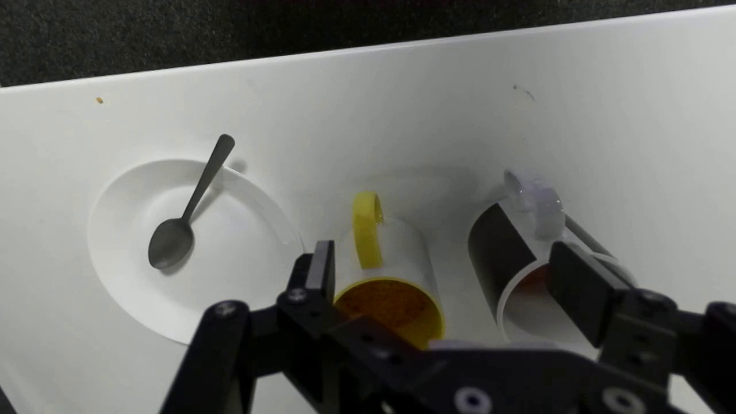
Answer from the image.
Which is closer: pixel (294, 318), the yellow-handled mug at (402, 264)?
pixel (294, 318)
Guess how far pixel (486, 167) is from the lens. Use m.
0.314 m
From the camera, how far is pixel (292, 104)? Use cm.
30.2 cm
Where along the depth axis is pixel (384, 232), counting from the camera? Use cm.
31.9 cm
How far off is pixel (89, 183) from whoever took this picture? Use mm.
335 mm
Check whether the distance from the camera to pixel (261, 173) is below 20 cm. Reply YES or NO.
NO
